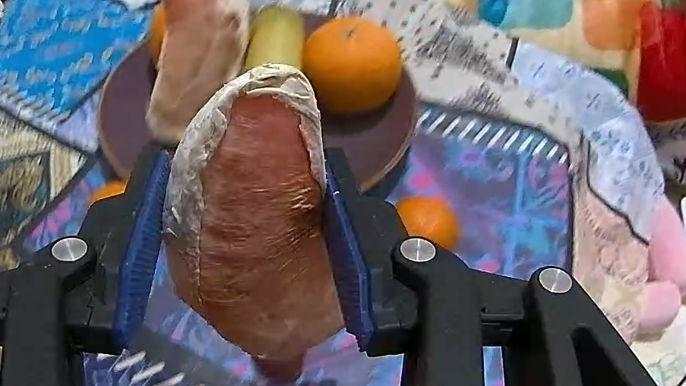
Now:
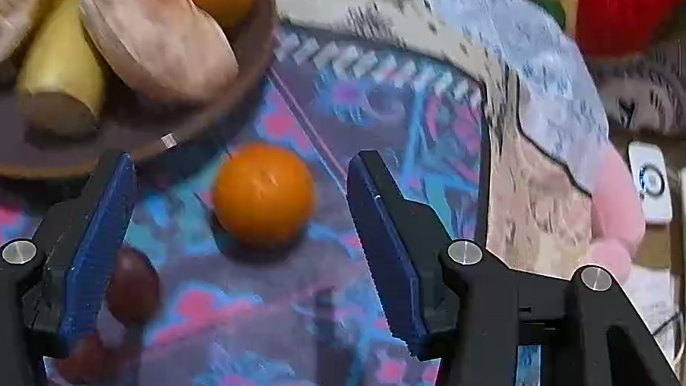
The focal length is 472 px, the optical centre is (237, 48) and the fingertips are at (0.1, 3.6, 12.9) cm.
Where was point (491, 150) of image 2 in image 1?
[575, 199]
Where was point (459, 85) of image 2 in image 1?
[551, 149]
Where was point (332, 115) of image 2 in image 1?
[459, 174]
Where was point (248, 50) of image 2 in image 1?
[397, 123]
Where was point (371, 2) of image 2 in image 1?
[482, 81]
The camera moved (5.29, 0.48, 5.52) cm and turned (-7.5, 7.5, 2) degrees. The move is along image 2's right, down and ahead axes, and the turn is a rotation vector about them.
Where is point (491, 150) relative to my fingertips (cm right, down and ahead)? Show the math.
Same point in image 1: (575, 199)
Lens distortion: too large to triangulate
Depth ≈ 19.1 cm
Right of the camera ≈ 11.8 cm
Down from the camera ≈ 4.7 cm
From the fingertips = (right, down, depth) - fingertips = (11.8, 4.7, 19.1) - (0.1, 3.6, 12.9) = (11.7, 1.1, 6.2) cm
Would the fingertips close on that exact spot? no
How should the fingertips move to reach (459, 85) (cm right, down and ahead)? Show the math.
Same point in image 1: (551, 149)
Lens distortion: too large to triangulate
Depth ≈ 21.1 cm
Right of the camera ≈ 10.9 cm
Down from the camera ≈ 1.8 cm
From the fingertips = (right, down, depth) - fingertips = (10.9, 1.8, 21.1) - (0.1, 3.6, 12.9) = (10.8, -1.8, 8.2) cm
Would the fingertips close on that exact spot? no
